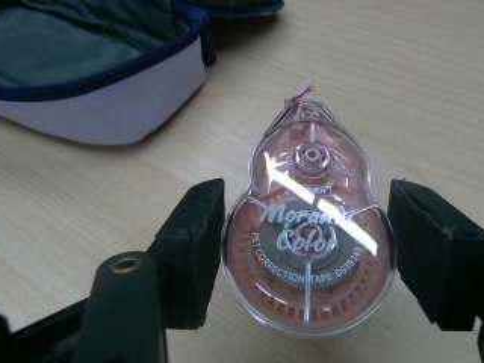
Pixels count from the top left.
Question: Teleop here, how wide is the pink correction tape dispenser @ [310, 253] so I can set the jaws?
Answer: Around 47 mm, I'd say.

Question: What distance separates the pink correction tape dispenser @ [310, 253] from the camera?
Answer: About 76 mm from the camera.

